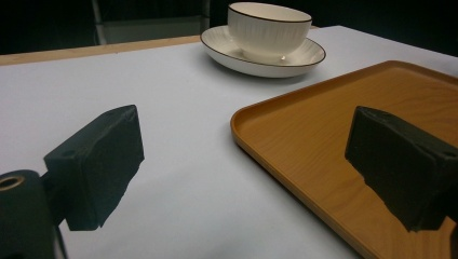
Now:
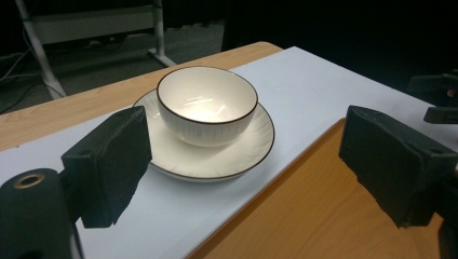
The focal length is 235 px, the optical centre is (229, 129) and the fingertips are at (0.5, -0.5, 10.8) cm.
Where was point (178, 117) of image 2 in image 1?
[248, 16]
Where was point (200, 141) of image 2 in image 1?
[262, 46]
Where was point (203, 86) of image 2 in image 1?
[264, 10]
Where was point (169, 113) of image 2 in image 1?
[240, 16]
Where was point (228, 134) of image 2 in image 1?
[287, 37]
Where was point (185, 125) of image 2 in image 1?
[252, 24]
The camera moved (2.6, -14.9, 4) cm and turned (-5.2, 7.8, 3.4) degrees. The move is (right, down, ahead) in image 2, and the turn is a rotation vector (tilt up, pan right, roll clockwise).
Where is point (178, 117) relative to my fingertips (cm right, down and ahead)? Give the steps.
Same point in image 1: (248, 16)
Lens distortion: small
Corrected for the turn = (248, 16) rotated by (5.2, -7.8, -3.4) degrees = (208, -12)
Parallax in y = -12 - 117 = -129 px
Pixels from centre = -12 - 129 = -141 px
Depth = (focal length * move down - pixels from centre * move ahead) / parallax = (235 * (-14.9) - (-141) * 4) / (-129) = (-3501.5 - (-564)) / (-129) = -2937.5 / (-129) = 22.8 cm
Right of the camera = (x - centre x) * depth / focal length = (178 - 229) * 22.8 / 235 = -4.9 cm
Down from the camera = (y - centre y) * depth / focal length = (117 - 129) * 22.8 / 235 = -1.2 cm
Offset = (right, down, depth) - fingertips = (-4.9, -1.2, 22.8) - (0.5, -0.5, 10.8) = (-5.4, -0.7, 12.0) cm
Is that point where the fingertips would close? no
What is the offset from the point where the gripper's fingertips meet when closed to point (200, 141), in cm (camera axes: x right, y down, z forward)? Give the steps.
Same point in image 1: (262, 46)
Lens distortion: small
Corrected for the turn = (262, 46) rotated by (5.2, -7.8, -3.4) degrees = (225, 21)
Parallax in y = 21 - 141 = -120 px
Pixels from centre = 21 - 129 = -108 px
Depth = (focal length * move down - pixels from centre * move ahead) / parallax = (235 * (-14.9) - (-108) * 4) / (-120) = (-3501.5 - (-432)) / (-120) = -3069.5 / (-120) = 25.6 cm
Right of the camera = (x - centre x) * depth / focal length = (200 - 229) * 25.6 / 235 = -3.2 cm
Down from the camera = (y - centre y) * depth / focal length = (141 - 129) * 25.6 / 235 = 1.3 cm
Offset = (right, down, depth) - fingertips = (-3.2, 1.3, 25.6) - (0.5, -0.5, 10.8) = (-3.7, 1.8, 14.8) cm
Is that point where the fingertips would close? no
